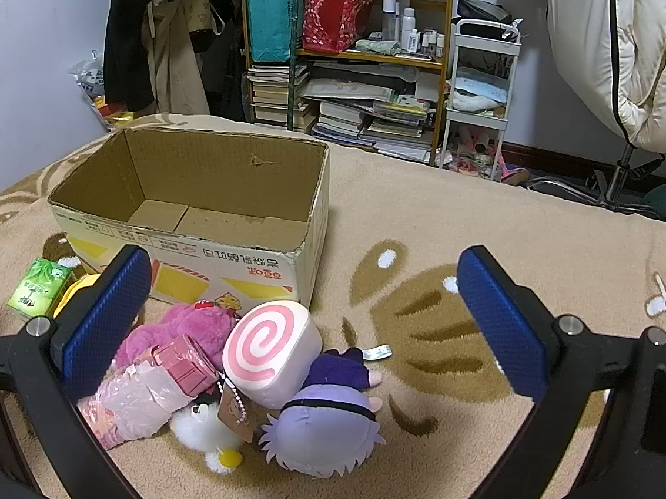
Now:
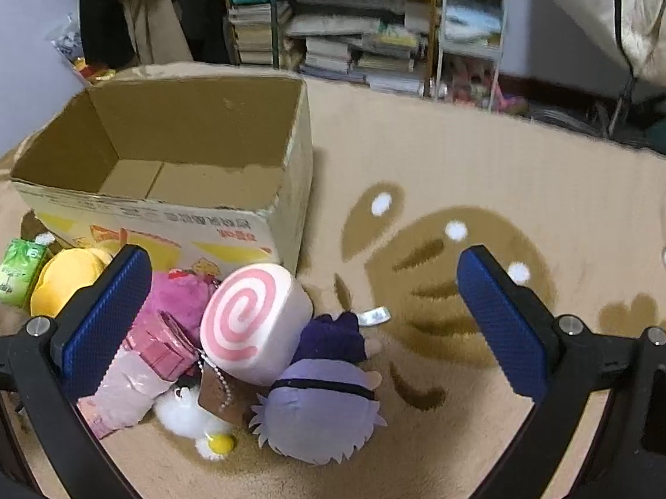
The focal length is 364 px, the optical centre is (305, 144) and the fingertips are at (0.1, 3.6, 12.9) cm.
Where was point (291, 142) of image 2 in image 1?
[316, 199]
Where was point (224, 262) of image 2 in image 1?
[248, 297]
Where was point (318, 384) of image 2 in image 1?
[328, 403]
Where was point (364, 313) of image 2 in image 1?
[368, 350]
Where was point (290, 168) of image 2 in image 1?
[313, 220]
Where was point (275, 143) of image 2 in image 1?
[299, 199]
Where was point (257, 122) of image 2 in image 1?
[282, 179]
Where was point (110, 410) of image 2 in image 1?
[128, 420]
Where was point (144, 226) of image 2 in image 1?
[178, 260]
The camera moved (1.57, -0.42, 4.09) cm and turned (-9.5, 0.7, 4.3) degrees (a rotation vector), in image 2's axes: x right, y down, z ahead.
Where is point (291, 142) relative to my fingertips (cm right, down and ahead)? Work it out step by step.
Same point in image 1: (316, 199)
Lens distortion: small
Corrected for the turn = (316, 199) rotated by (9.5, -0.7, -4.3) degrees = (313, 137)
Parallax in x = 313 - 291 = 22 px
Pixels from centre = 313 - 305 = 8 px
Depth = (focal length · move right - pixels from centre · move ahead) / parallax = (364 · 1.57 - 8 · 4.09) / 22 = (571.48 - 32.72) / 22 = 538.76 / 22 = 24.5 cm
Right of the camera = (x - centre x) · depth / focal length = (291 - 305) · 24.5 / 364 = -0.9 cm
Down from the camera = (y - centre y) · depth / focal length = (142 - 144) · 24.5 / 364 = -0.1 cm
Offset = (right, down, depth) - fingertips = (-0.9, -0.1, 24.5) - (0.1, 3.6, 12.9) = (-1.0, -3.7, 11.6) cm
Between the fingers? no
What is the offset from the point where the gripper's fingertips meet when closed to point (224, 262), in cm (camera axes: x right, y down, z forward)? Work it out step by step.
Same point in image 1: (248, 297)
Lens distortion: small
Corrected for the turn = (248, 297) rotated by (9.5, -0.7, -4.3) degrees = (255, 234)
Parallax in x = 255 - 224 = 31 px
Pixels from centre = 255 - 305 = -50 px
Depth = (focal length · move right - pixels from centre · move ahead) / parallax = (364 · 1.57 - (-50) · 4.09) / 31 = (571.48 - (-204.5)) / 31 = 775.98 / 31 = 25.0 cm
Right of the camera ≈ -5.9 cm
Down from the camera ≈ 8.6 cm
Offset = (right, down, depth) - fingertips = (-5.9, 8.6, 25.0) - (0.1, 3.6, 12.9) = (-6.0, 5.0, 12.1) cm
Between the fingers? no
